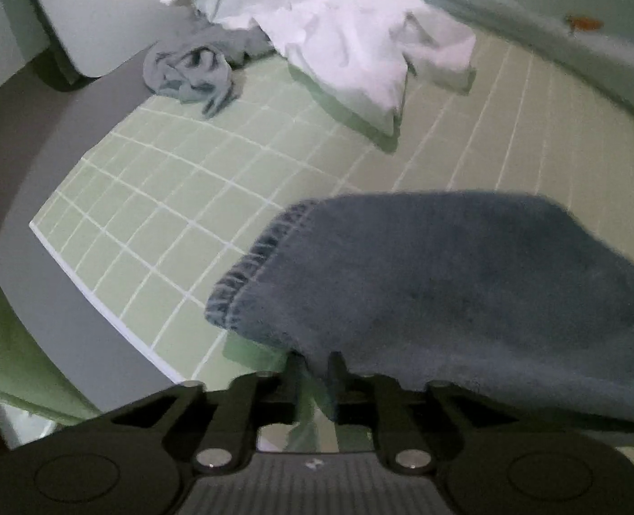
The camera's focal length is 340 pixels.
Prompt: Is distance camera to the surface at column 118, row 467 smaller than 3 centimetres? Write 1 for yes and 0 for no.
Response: 0

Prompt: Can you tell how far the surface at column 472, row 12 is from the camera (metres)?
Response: I'd estimate 0.415 metres.

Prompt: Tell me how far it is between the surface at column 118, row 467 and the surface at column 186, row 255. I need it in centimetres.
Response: Roughly 20.6 centimetres.

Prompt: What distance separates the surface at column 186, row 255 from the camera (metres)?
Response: About 0.239 metres from the camera.

